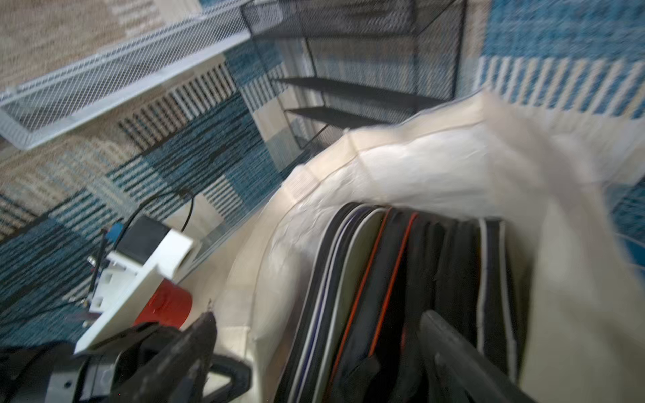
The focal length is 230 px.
How distant is the bag at (366,280) from the gripper fingertips? Reply in plain English. Straight-line range from the fingertips to the bag at (366,280): 15.4 cm.
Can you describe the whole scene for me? A pale, open fabric bag or bin holds a row of mostly dark, slim items standing upright, some with orange-red or light edging. Dark gripper parts show along the bottom edge, and a red object sits next to some white and black equipment on the left. Behind it all are a blue and beige patterned rug, a black mesh rack and a light-colored mesh piece.
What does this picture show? It shows a slightly blurry view, past dark gripper parts, of a pale fabric container filled with upright dark items on a blue and beige patterned rug.
